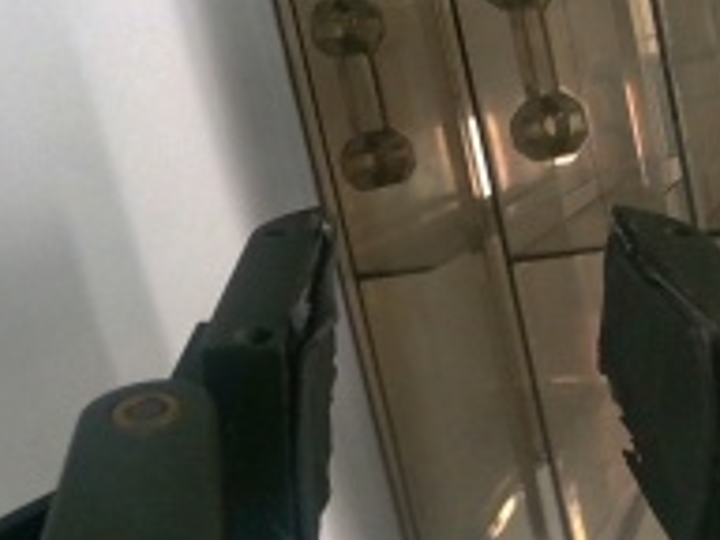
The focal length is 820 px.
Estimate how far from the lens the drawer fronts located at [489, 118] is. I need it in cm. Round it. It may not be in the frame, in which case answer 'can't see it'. About 14 cm
